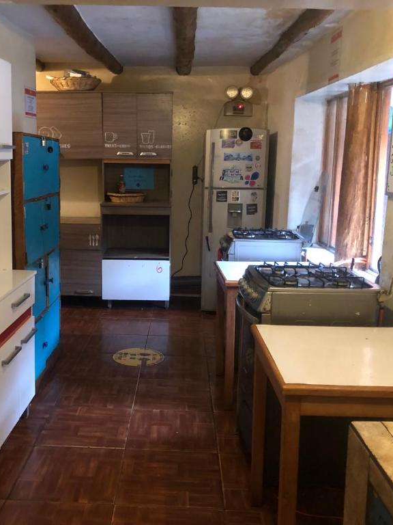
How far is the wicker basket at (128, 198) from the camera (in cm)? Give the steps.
Endpoints: (108, 197), (144, 197)
Real span ≈ 36.1 cm
Apparent span = 144 - 108 = 36 px
Focal length ≈ 540 px
Distance from the camera = focal length · real span / apparent span = 540 · 36.1 / 36 = 541.5 cm
